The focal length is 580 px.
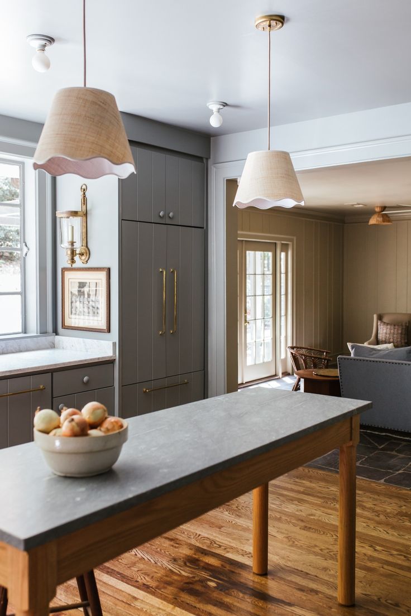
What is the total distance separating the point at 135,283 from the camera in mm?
4363

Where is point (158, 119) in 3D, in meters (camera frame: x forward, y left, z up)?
(4.40, 0.35, 1.42)

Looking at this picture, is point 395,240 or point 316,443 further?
point 395,240

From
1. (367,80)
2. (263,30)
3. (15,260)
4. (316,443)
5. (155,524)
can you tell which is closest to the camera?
(155,524)

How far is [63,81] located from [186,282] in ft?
6.06

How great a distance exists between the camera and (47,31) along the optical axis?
2.83 m

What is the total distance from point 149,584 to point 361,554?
3.56 ft

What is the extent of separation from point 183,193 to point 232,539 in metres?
2.74

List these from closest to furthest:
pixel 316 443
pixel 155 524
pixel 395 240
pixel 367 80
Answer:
pixel 155 524 → pixel 316 443 → pixel 367 80 → pixel 395 240

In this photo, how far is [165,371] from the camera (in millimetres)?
4617

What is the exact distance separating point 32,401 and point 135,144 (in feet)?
6.62

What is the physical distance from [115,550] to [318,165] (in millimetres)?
3495

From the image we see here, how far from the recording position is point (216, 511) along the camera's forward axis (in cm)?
352

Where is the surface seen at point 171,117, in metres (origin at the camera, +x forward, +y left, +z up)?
(4.35, 0.26, 1.42)

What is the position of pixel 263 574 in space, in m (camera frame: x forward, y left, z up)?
(2.73, -0.27, -1.25)

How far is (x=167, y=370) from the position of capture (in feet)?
15.2

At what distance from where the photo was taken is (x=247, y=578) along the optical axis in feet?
8.87

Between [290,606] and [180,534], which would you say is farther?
[180,534]

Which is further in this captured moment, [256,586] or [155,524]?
[256,586]

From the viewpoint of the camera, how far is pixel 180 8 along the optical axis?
8.50 feet

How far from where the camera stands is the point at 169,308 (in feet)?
15.2

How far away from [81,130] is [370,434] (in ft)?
15.0

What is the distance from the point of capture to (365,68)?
3326mm
